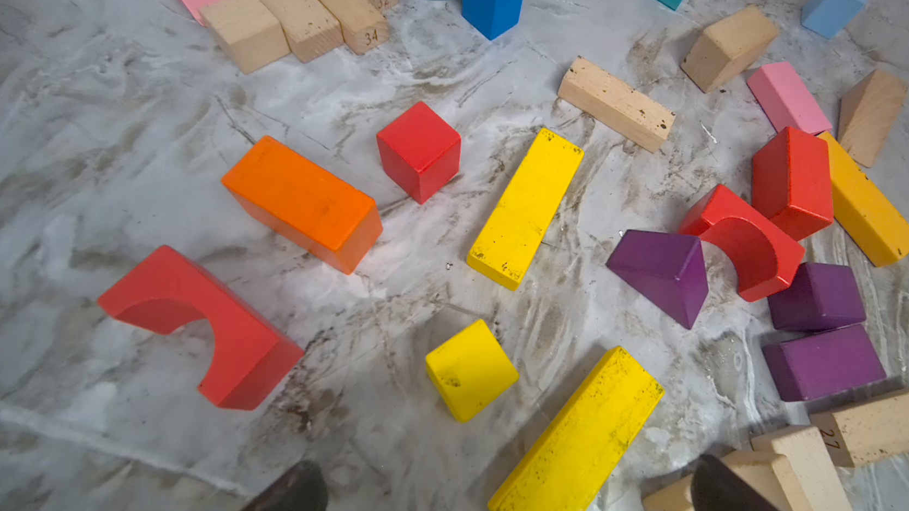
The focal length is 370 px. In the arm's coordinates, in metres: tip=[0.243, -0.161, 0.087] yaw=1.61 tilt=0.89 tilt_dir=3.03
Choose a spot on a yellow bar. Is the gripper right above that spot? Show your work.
Yellow bar: pixel (538, 505)
Going straight down, the gripper lands at: (478, 459)
Offset right in the image ≈ 0.023 m
Offset up in the image ≈ -0.015 m
Image right, in the arm's axes = (cos(yaw), sin(yaw)) = (cos(1.61), sin(1.61)) = (-0.039, 0.999)
Image up, in the arm's axes = (-sin(yaw), cos(yaw)) = (-0.999, -0.039)
Move = offset right × image right + offset up × image up = 0.023 × (-0.039, 0.999) + (-0.015) × (-0.999, -0.039) = (0.014, 0.024) m
Target = tip + move = (0.243, -0.161) + (0.014, 0.024) = (0.257, -0.137) m
Length of the move = √(0.014² + 0.024²) = 0.028 m
Lined up (within 0.02 m)? 0.028 ≥ 0.02, so no
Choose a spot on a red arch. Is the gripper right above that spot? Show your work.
Red arch: pixel (171, 293)
Going straight down, the gripper lands at: (478, 459)
Offset right in the image ≈ -0.117 m
Offset up in the image ≈ 0.054 m
Image right, in the arm's axes = (cos(yaw), sin(yaw)) = (cos(1.61), sin(1.61)) = (-0.039, 0.999)
Image up, in the arm's axes = (-sin(yaw), cos(yaw)) = (-0.999, -0.039)
Move = offset right × image right + offset up × image up = -0.117 × (-0.039, 0.999) + 0.054 × (-0.999, -0.039) = (-0.049, -0.119) m
Target = tip + move = (0.243, -0.161) + (-0.049, -0.119) = (0.194, -0.280) m
Length of the move = √((-0.049)² + (-0.119)²) = 0.129 m
Lined up (within 0.02 m)? 0.129 ≥ 0.02, so no
